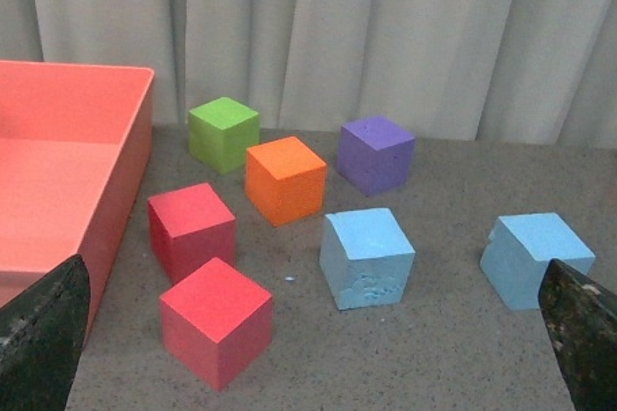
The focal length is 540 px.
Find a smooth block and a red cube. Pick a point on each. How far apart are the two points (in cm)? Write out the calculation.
Smooth block: pixel (217, 312), depth ~ 37.8 cm
Red cube: pixel (194, 227), depth ~ 45.2 cm
Offset across the image ~ 5.9 cm
Depth offset = 45.2 - 37.8 = 7.4 cm
Distance = sqrt(offset across the image**2 + depth offset**2) = sqrt(5.9**2 + 7.4**2) = 9.5 cm
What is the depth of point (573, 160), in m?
0.70
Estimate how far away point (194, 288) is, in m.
0.40
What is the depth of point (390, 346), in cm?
43.5
